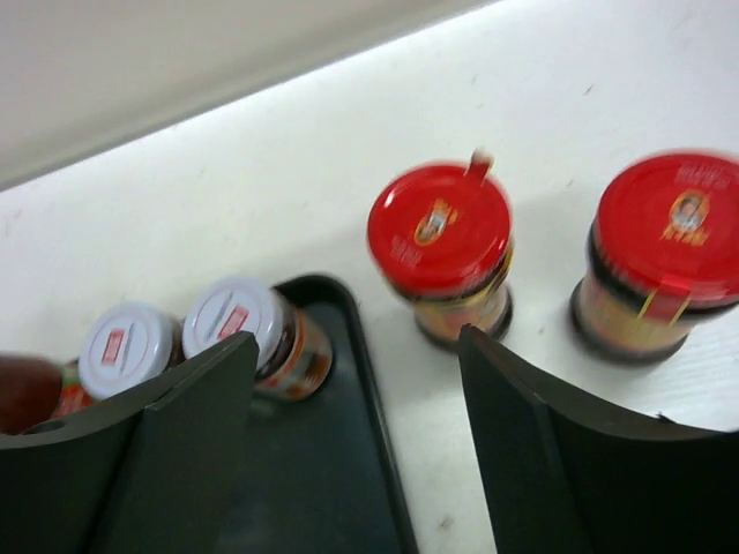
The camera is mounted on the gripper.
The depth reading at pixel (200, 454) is 103 mm.
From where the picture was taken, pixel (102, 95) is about 481 mm away.
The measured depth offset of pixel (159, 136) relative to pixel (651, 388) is 225 mm.
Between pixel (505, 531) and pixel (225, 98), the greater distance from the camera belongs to pixel (225, 98).
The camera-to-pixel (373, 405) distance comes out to 293 mm.
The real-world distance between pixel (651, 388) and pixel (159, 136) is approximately 515 mm.
